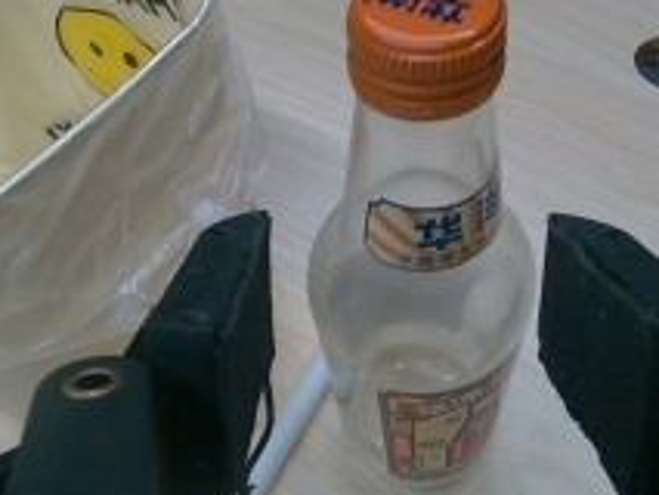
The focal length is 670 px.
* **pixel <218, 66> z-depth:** 23.3 cm
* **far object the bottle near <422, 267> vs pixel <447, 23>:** the bottle near <422, 267>
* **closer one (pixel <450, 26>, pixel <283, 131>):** pixel <450, 26>
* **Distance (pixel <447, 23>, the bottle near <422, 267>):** 5.8 cm
